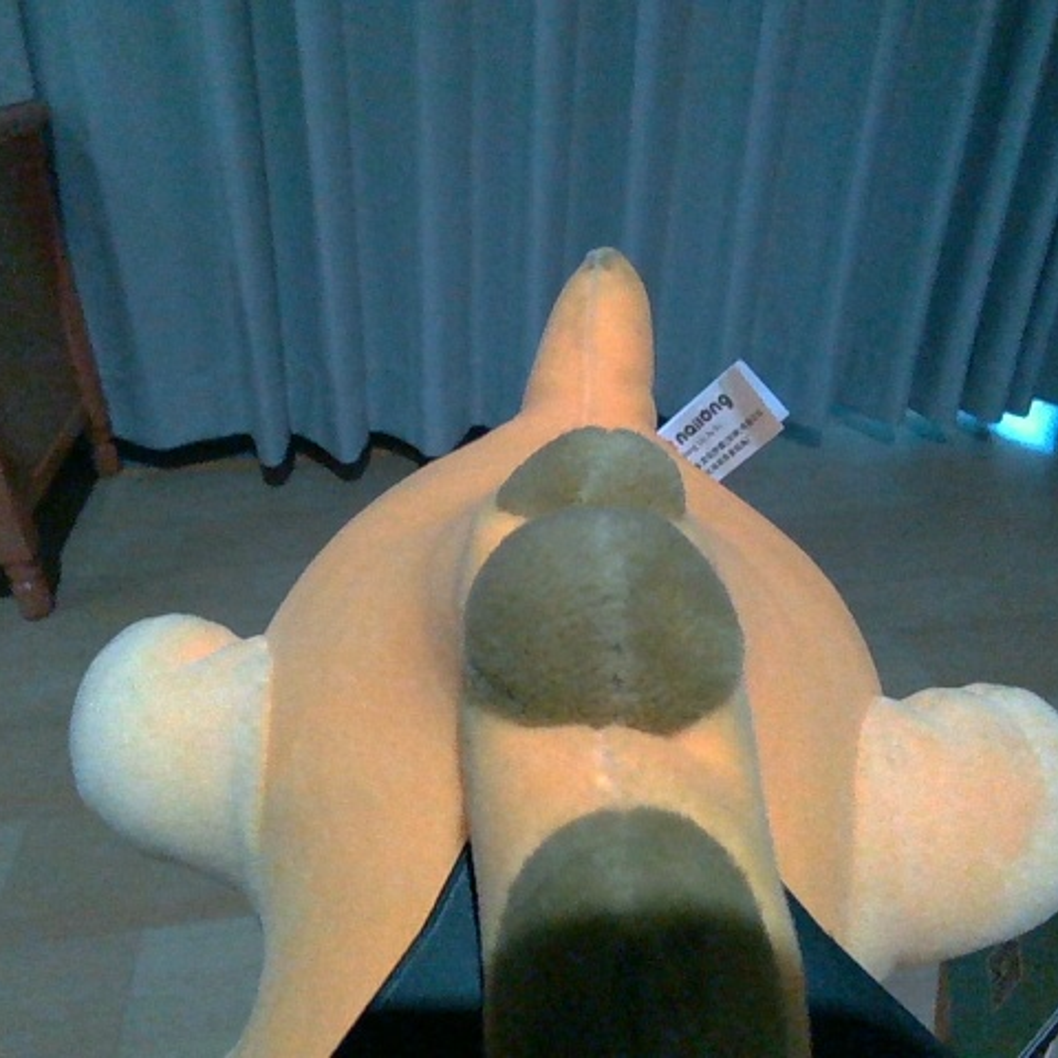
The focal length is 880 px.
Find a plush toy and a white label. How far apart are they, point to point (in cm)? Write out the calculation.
Plush toy: at (563, 660), depth ≈ 7.3 cm
White label: at (735, 417), depth ≈ 21.4 cm
Offset across the image ≈ 6.5 cm
Depth offset = 21.4 - 7.3 = 14.1 cm
Total distance = √(offset across the image² + depth offset²) = √(6.5² + 14.1²) = 15.5 cm
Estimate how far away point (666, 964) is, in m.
0.06
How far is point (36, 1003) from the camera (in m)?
0.64
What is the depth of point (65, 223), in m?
1.09
